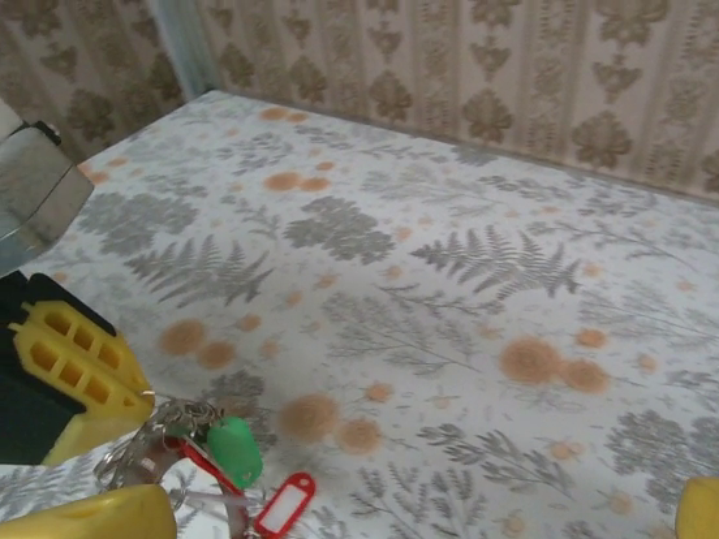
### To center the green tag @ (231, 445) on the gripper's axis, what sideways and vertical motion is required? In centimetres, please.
left by 9.6 centimetres / down by 9.9 centimetres

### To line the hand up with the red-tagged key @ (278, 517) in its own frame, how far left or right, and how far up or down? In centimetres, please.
left by 9.0 centimetres / down by 18.5 centimetres

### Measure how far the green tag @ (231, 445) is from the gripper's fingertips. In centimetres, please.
~19.4 centimetres

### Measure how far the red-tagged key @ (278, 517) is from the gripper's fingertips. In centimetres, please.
~26.7 centimetres

